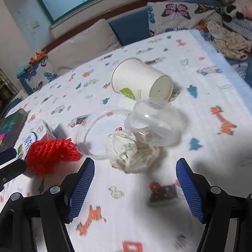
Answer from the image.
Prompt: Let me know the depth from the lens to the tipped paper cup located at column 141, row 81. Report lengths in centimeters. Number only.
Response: 20.3

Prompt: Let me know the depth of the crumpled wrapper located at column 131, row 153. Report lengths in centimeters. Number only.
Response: 13.5

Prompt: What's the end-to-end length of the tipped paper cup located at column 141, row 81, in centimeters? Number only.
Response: 10.2

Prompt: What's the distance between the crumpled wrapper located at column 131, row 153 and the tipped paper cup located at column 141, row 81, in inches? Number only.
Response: 4.4

